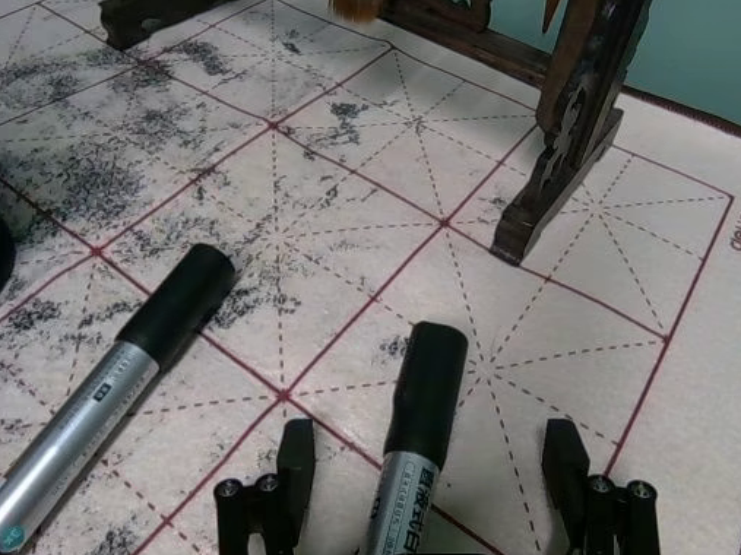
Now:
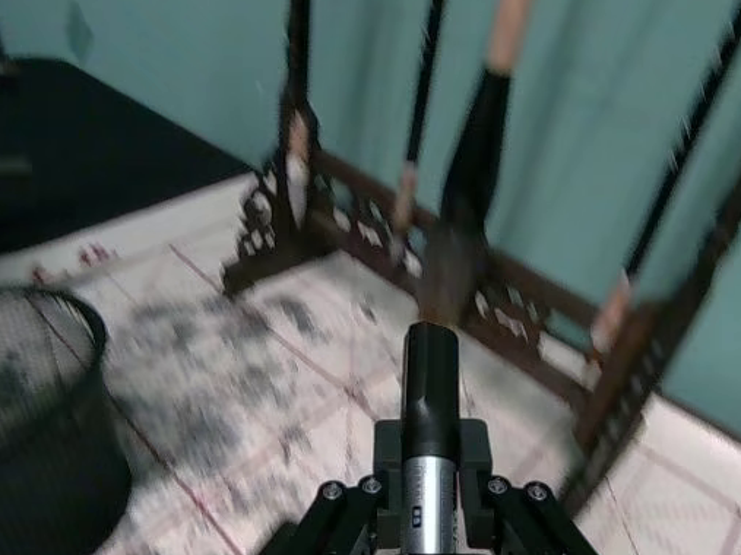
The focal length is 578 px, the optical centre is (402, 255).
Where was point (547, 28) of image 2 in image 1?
out of view
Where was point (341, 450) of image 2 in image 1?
[266, 183]
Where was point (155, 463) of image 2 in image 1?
[39, 219]
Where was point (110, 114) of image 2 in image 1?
out of view
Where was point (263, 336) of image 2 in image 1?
[164, 83]
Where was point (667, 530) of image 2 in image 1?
[651, 219]
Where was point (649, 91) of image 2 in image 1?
out of view
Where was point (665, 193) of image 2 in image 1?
out of view
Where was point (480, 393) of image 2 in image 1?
[429, 111]
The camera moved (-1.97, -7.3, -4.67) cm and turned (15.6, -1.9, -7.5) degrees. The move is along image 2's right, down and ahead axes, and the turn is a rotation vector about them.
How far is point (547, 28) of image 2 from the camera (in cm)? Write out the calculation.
Same point in image 1: out of view, so can't triangulate
Depth ≈ 34.4 cm
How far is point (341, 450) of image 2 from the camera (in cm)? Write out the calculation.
Same point in image 1: (266, 183)
Lens distortion: small
Without the rotation = (266, 183) rotated by (-15.6, 1.9, 7.5) degrees = (286, 325)
Parallax in y = 325 − 450 = -125 px
Pixels from centre = 325 − 255 = 70 px
Depth = (focal length × move down − pixels from centre × move ahead) ÷ parallax = (578 × (-7.3) − 70 × (-4.67)) ÷ (-125) = (-4219.4 − (-326.9)) ÷ (-125) = -3892.5 ÷ (-125) = 31.1 cm
